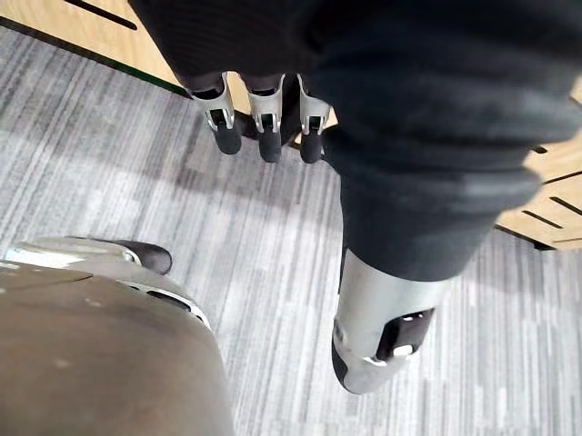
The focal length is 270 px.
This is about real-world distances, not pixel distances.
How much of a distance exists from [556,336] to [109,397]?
4.429 ft

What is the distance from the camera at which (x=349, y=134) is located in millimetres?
67

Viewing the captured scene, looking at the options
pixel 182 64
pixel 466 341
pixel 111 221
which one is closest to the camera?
pixel 182 64

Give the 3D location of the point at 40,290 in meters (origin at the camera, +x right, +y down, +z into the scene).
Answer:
(-0.156, 0.039, 0.166)

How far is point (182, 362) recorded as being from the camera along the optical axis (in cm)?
15.4

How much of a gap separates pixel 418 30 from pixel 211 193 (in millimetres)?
595

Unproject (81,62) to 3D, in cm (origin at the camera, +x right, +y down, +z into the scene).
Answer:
(-43.7, -33.1, 55.1)

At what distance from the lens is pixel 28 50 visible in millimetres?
519

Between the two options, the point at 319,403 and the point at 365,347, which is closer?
the point at 365,347

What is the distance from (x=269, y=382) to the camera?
59.5cm

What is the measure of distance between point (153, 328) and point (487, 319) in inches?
39.35

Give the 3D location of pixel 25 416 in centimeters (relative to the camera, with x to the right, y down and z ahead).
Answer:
(-8.8, 6.1, 8.6)

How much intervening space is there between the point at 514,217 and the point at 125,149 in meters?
1.047

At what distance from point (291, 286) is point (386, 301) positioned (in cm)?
56.8

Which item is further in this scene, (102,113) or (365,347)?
(102,113)

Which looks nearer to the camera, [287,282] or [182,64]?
[182,64]

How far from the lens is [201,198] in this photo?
0.590 m

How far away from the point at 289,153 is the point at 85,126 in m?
0.425

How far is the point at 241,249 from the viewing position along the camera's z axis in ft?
1.985

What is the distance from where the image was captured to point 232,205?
61.6 cm

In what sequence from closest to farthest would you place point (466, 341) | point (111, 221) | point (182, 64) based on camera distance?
point (182, 64) < point (111, 221) < point (466, 341)

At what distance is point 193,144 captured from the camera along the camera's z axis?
602 millimetres

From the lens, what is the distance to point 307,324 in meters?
0.646
